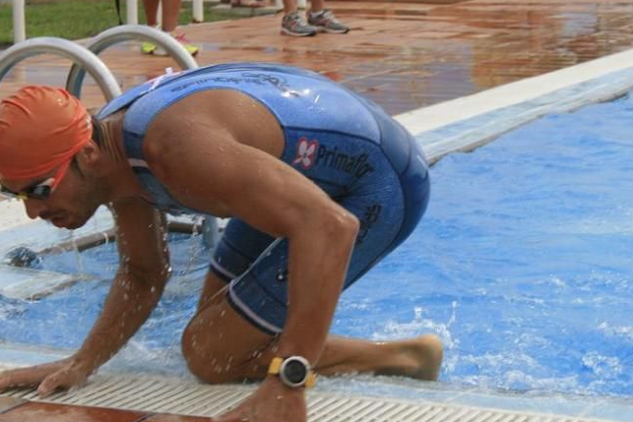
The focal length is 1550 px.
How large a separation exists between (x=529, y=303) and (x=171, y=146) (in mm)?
2888

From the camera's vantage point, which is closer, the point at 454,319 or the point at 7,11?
the point at 454,319

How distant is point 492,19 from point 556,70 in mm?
3576

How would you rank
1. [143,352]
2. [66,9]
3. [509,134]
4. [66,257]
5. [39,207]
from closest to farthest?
[39,207] → [143,352] → [66,257] → [509,134] → [66,9]

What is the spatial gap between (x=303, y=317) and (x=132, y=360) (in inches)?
44.0

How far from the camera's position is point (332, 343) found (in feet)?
13.7

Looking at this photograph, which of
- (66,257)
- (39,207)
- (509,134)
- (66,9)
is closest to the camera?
(39,207)

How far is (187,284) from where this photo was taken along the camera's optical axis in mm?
5502

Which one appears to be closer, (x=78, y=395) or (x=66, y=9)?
(x=78, y=395)

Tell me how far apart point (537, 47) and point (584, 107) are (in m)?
2.69

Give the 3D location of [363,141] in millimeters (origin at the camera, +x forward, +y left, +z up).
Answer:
(3824, -117, 172)

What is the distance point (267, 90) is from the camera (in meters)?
3.68

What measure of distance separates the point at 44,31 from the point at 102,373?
27.9ft

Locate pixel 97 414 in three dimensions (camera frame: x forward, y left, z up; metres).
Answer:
(3.68, 0.52, -0.48)

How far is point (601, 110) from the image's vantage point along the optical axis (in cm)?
900

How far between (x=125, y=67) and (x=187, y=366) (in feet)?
20.2

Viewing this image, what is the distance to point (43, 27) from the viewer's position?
12550 mm

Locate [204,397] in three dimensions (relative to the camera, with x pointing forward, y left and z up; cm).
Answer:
(384, 28, -46)

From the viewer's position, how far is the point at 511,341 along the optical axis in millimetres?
5467

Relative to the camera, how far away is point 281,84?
3.75 metres

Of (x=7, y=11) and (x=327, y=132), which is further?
(x=7, y=11)

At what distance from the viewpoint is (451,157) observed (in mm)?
7463

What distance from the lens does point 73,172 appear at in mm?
3505
